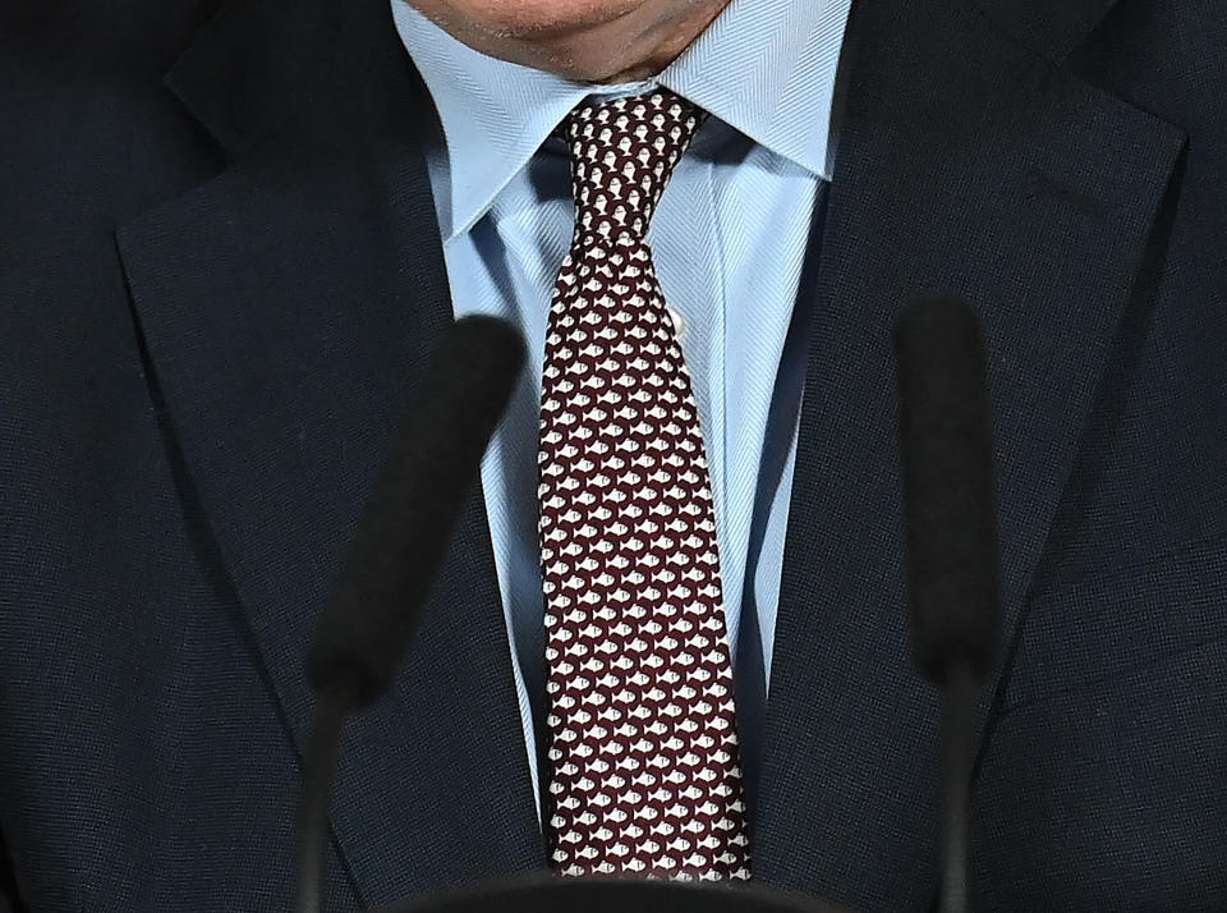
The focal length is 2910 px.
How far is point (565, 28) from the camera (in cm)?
112.9
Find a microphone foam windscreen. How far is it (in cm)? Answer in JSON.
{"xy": [414, 509], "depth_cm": 81.1}
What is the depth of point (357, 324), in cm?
116.1
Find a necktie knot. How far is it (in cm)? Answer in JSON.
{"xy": [626, 156], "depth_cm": 116.1}
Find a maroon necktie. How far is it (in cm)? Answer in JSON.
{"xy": [634, 538], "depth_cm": 109.7}
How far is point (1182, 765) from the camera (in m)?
1.071
